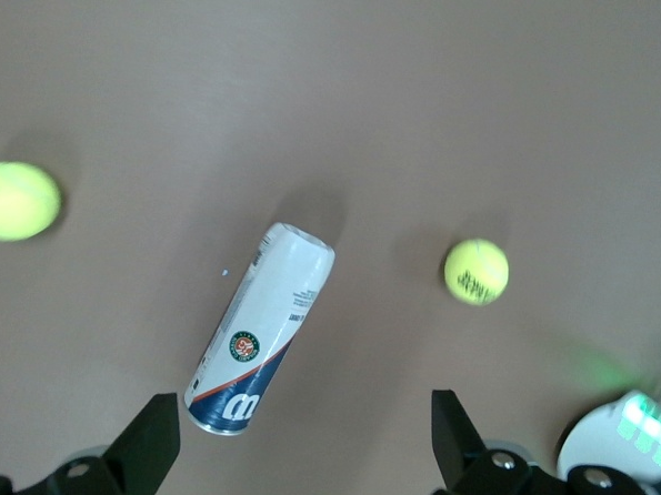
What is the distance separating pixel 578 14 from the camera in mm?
469

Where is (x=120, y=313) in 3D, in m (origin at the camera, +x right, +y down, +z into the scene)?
(-0.221, 0.070, 0.454)

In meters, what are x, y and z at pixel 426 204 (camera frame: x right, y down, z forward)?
(0.109, -0.049, 0.488)

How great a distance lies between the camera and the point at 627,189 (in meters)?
0.53

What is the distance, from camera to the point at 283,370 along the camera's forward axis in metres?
0.50

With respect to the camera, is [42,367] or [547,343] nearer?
[42,367]

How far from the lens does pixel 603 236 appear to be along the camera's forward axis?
1.782 ft

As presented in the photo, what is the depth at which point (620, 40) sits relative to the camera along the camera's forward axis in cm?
48.6

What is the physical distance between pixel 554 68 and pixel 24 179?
548 mm

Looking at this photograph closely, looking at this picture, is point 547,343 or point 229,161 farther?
point 547,343

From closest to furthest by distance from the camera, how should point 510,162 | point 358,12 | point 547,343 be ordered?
point 358,12, point 510,162, point 547,343

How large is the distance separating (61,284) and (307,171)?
276 millimetres

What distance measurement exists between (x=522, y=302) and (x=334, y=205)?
0.28 meters

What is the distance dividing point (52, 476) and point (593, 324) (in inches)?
24.90

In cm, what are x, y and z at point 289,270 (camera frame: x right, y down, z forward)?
(-3.8, 2.1, 40.5)

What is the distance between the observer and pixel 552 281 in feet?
1.78

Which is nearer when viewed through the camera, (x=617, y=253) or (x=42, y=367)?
(x=42, y=367)

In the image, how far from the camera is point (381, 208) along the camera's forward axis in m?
0.48

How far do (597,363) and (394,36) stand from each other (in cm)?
50.8

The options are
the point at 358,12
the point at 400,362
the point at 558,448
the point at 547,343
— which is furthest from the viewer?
the point at 558,448

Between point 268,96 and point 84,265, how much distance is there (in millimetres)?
254

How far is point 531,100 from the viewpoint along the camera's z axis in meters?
0.48

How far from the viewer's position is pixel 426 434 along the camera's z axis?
22.10 inches
